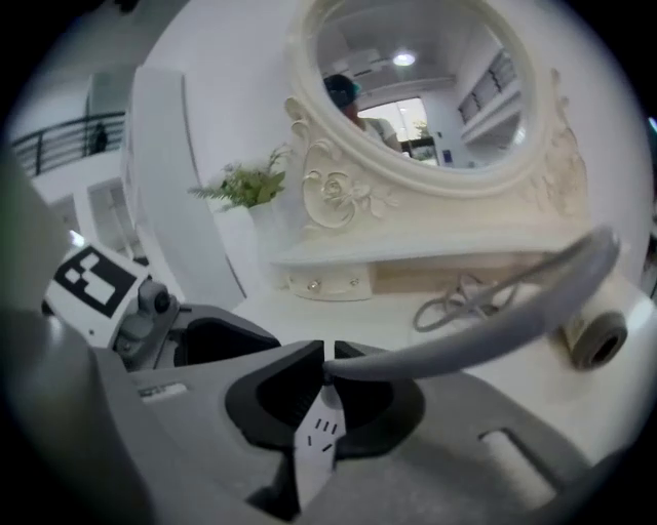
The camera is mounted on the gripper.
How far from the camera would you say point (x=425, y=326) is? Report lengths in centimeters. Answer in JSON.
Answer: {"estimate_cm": 17.5}
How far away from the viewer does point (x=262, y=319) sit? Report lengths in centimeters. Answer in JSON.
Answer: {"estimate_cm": 27.0}
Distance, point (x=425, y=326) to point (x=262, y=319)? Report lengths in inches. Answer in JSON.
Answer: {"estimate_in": 10.7}
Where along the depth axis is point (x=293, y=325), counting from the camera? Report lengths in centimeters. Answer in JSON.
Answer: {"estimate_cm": 23.9}
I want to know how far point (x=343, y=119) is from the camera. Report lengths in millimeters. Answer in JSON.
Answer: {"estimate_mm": 223}
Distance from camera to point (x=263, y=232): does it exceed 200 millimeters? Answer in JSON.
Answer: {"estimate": true}
